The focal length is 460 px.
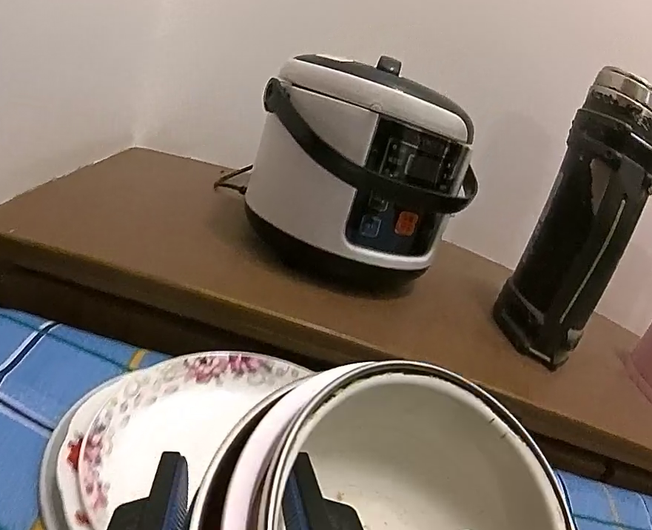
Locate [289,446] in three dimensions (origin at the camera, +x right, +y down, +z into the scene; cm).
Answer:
(-0.7, 4.0, 9.5)

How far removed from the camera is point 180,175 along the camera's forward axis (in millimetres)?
611

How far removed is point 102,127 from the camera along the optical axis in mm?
560

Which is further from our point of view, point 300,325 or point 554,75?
point 554,75

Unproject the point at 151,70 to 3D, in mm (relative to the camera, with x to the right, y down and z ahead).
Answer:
(-258, -322, 646)

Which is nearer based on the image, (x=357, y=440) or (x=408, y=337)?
(x=357, y=440)

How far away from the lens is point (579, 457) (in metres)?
0.41

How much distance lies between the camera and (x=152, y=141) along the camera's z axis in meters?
0.70

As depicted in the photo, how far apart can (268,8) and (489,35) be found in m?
0.34

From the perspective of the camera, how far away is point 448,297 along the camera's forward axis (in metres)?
0.52

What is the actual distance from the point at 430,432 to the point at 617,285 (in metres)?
0.82

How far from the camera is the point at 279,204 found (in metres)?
0.42

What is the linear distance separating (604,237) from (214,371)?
379mm

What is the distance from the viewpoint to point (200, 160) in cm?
70.4

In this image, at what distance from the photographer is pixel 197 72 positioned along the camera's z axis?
0.66 m

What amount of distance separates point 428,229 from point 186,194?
0.979 feet

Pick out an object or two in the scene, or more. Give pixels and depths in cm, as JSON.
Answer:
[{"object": "rice cooker", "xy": [360, 180], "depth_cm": 37.9}, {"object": "flowered plate", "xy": [167, 409], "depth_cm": 26.0}, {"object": "wooden sideboard", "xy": [152, 224], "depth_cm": 43.7}, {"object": "black thermos", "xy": [582, 224], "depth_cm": 41.5}]

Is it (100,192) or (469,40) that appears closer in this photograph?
(100,192)
